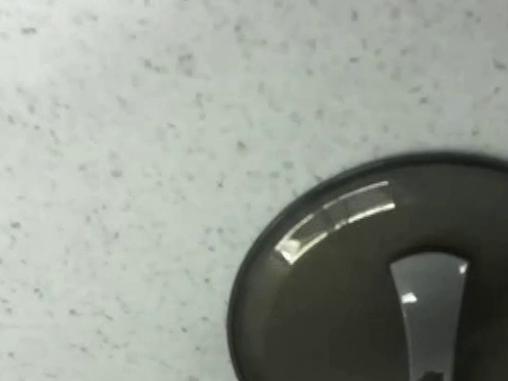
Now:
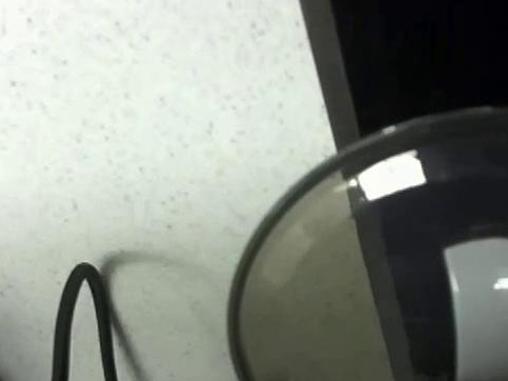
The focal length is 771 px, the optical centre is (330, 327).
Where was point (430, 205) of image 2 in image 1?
moved
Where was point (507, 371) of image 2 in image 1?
moved
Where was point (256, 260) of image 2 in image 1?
moved
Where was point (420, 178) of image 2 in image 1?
out of view
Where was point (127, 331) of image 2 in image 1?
out of view
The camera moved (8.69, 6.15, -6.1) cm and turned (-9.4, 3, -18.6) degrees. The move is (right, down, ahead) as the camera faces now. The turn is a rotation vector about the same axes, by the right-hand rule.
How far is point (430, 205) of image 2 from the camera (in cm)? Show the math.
In image 1: it moved, so can't triangulate
Estimated depth: about 15.4 cm
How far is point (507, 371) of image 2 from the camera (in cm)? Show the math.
In image 1: it moved, so can't triangulate
Estimated depth: about 16.0 cm
